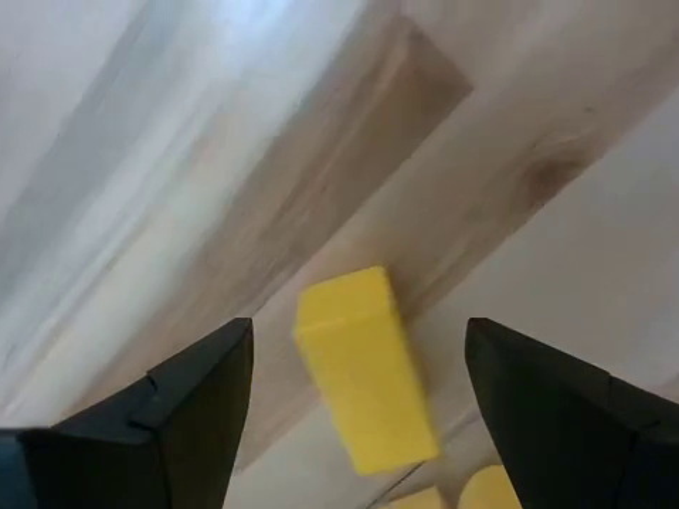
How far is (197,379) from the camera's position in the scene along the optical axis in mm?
72

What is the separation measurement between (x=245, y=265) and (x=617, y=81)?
0.127m

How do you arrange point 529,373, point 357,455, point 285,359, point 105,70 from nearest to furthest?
point 529,373 → point 105,70 → point 357,455 → point 285,359

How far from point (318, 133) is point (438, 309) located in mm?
75

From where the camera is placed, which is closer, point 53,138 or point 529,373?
point 529,373

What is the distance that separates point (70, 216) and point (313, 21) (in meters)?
0.101

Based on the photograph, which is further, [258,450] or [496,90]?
[258,450]

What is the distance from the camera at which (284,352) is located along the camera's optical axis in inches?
6.84

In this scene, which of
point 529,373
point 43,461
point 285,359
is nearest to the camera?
point 43,461

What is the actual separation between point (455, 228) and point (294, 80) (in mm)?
70

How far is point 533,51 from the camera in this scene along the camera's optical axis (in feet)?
0.435

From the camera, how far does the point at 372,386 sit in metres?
0.141

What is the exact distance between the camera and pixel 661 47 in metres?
0.133

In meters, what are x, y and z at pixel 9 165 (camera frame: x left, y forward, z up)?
(0.107, 0.142, 0.029)

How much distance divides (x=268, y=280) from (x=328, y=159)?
0.047 meters

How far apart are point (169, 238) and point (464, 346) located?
0.104 metres

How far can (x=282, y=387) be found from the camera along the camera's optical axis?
0.593 feet

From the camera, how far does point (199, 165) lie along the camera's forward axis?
14.4cm

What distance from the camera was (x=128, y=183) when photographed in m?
0.145

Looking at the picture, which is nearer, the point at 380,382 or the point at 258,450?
the point at 380,382

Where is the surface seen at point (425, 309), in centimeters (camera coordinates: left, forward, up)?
(-3.1, 16.7, -2.0)

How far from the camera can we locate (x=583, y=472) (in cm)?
6.3

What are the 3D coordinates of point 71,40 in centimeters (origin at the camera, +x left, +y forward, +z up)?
(7.7, 12.8, 6.2)
